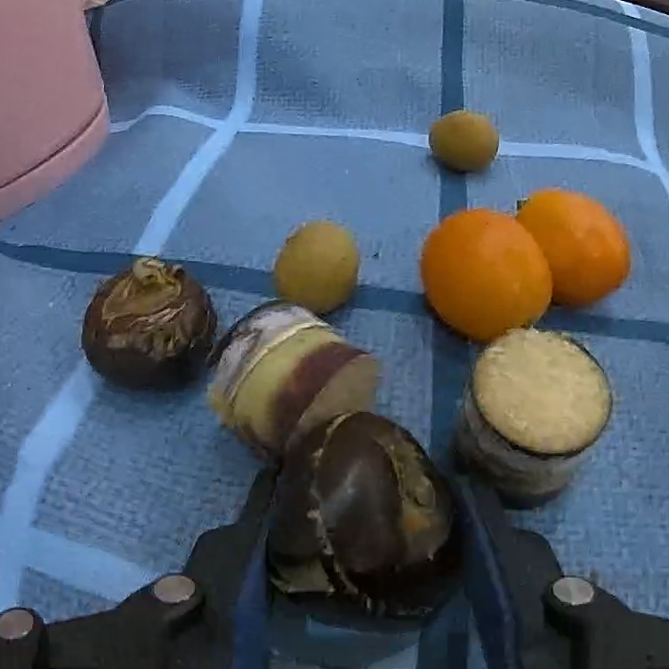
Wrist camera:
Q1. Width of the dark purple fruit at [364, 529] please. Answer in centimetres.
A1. Approximately 3.6 centimetres.

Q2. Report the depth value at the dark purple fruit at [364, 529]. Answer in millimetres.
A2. Approximately 92 millimetres.

